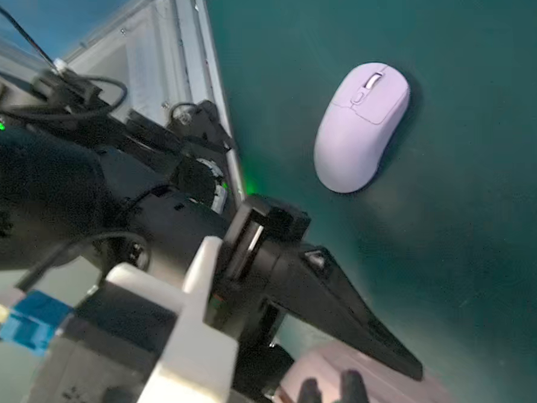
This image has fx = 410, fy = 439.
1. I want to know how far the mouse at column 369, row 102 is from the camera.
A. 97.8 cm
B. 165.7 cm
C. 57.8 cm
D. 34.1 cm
D.
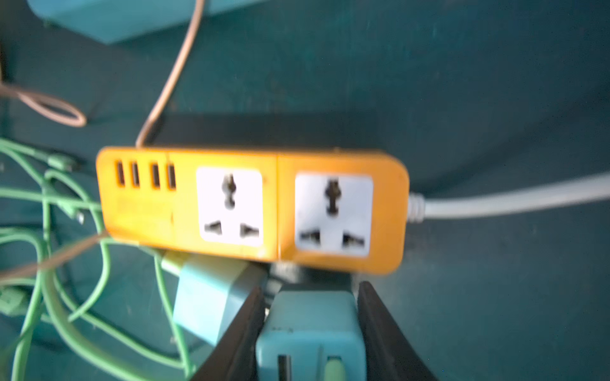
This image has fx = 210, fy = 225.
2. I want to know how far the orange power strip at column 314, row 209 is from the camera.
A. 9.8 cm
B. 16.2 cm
A.
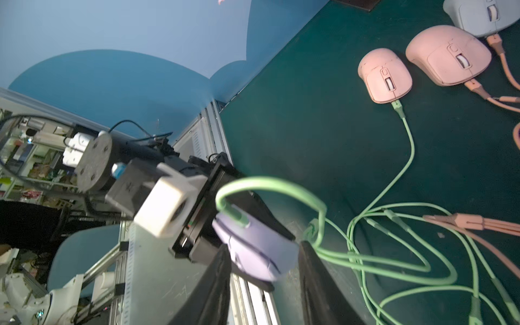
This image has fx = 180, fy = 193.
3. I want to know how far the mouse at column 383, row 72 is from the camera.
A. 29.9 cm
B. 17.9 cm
A.
